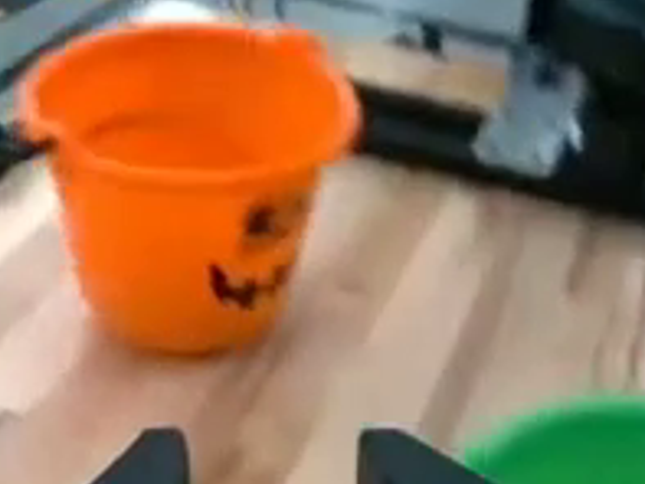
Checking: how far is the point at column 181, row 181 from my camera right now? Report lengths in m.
About 0.466 metres

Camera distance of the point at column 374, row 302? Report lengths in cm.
About 62.1 centimetres

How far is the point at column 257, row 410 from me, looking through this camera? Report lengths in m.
About 0.536 metres

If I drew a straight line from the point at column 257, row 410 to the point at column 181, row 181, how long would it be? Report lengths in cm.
About 13.6 centimetres

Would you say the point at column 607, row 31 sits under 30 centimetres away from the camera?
No

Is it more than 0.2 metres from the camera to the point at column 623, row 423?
Yes

